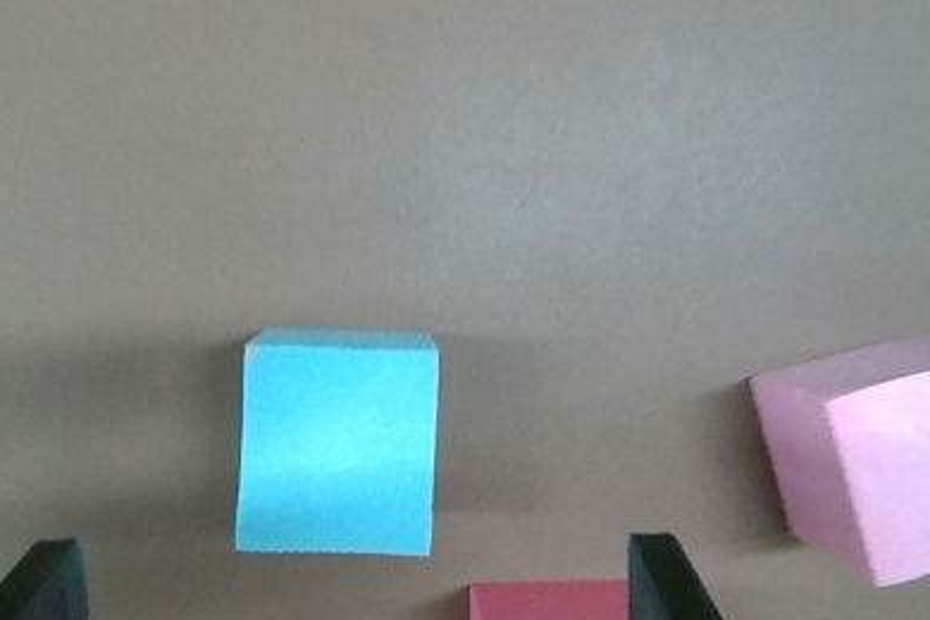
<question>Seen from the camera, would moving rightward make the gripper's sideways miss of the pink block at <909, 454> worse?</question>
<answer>No</answer>
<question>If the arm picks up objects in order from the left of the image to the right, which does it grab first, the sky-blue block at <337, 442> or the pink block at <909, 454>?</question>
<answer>The sky-blue block</answer>
